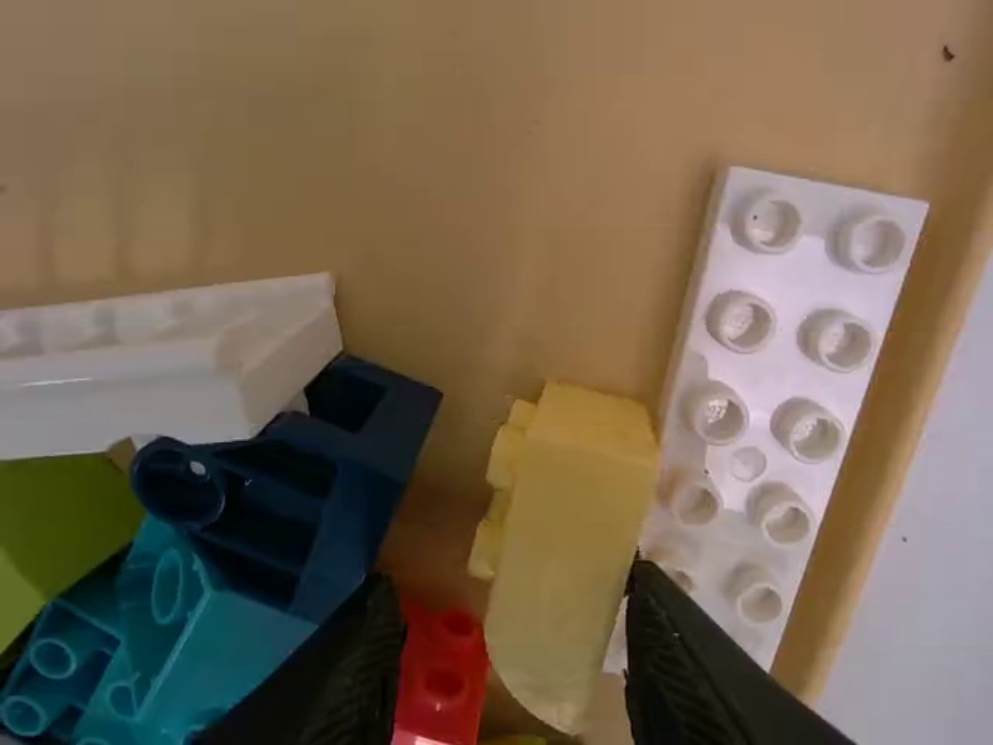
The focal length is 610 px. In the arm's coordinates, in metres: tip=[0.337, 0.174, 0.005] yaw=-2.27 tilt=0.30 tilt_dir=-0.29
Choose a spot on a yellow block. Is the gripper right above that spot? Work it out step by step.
Yellow block: at (577, 522)
Going straight down, the gripper lands at: (513, 598)
Error right in the picture ≈ 0.010 m
Error up in the picture ≈ 0.013 m
Picture right, in the arm's axes = (cos(yaw), sin(yaw)) = (cos(-2.27), sin(-2.27)) = (-0.644, -0.765)
Picture up, in the arm's axes = (-sin(yaw), cos(yaw)) = (0.765, -0.644)
Move = error right × picture right + error up × picture up = 0.010 × (-0.644, -0.765) + 0.013 × (0.765, -0.644) = (0.004, -0.016) m
Goal = tip + move = (0.337, 0.174) + (0.004, -0.016) = (0.341, 0.158) m
Distance to move = √(0.004² + (-0.016)²) = 0.016 m
Lined up (within 0.02 m)? 0.016 < 0.02, so yes
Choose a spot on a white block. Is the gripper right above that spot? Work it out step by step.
White block: at (781, 365)
Going straight down, the gripper lands at: (513, 598)
Error right in the picture ≈ 0.045 m
Error up in the picture ≈ 0.034 m
Picture right, in the arm's axes = (cos(yaw), sin(yaw)) = (cos(-2.27), sin(-2.27)) = (-0.644, -0.765)
Picture up, in the arm's axes = (-sin(yaw), cos(yaw)) = (0.765, -0.644)
Move = error right × picture right + error up × picture up = 0.045 × (-0.644, -0.765) + 0.034 × (0.765, -0.644) = (-0.003, -0.056) m
Goal = tip + move = (0.337, 0.174) + (-0.003, -0.056) = (0.334, 0.118) m
Distance to move = √((-0.003)² + (-0.056)²) = 0.056 m
Lined up (within 0.02 m)? 0.056 ≥ 0.02, so no
